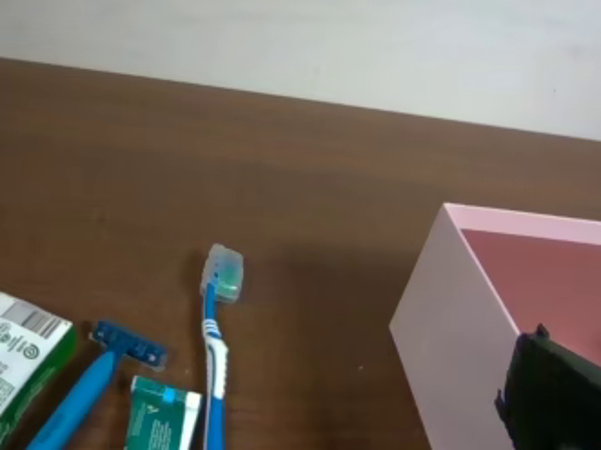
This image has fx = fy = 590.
If the toothpaste tube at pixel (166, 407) were moved to the other side of the green packet at pixel (4, 349), which way would it travel in the picture, left or right?
left
If a caption for this image read 'the green packet at pixel (4, 349) is on the right, the toothpaste tube is on the left', would the caption contain an error?
yes
